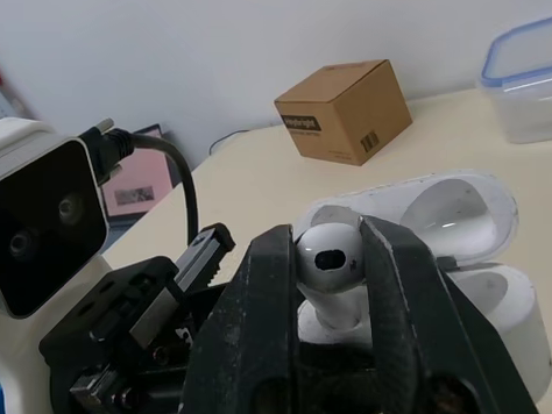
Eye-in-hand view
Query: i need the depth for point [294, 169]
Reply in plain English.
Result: 25.2 in from the camera.
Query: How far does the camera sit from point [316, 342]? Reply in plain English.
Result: Looks like 4.0 in.
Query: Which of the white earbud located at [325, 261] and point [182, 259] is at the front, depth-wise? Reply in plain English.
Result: Looks like the white earbud located at [325, 261].
